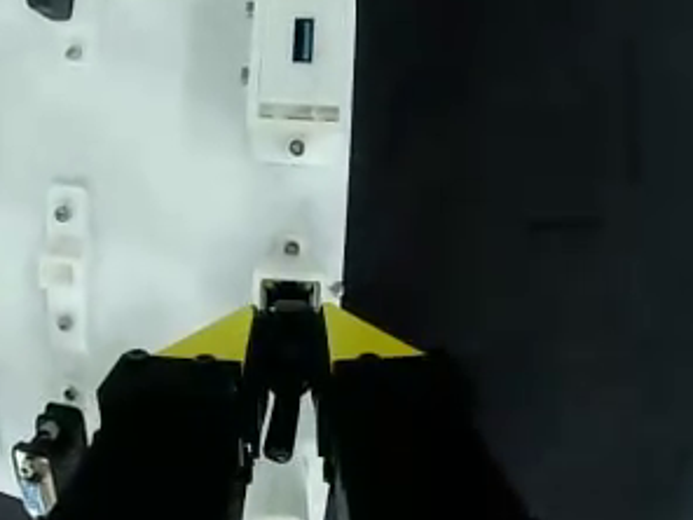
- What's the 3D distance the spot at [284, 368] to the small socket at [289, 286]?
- 1.7 in
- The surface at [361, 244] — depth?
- 6.5 in
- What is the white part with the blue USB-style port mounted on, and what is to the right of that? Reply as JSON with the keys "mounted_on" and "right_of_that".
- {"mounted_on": "white board", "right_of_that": "dark surface"}
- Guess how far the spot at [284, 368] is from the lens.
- 4.0 in
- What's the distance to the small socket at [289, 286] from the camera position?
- 5.6 in
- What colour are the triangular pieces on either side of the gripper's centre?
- Yellow
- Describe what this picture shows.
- A black gripper with yellow triangular parts holds a black plug at a white socket on a white board fitted with screwed-down white parts, with a dark surface to the right.
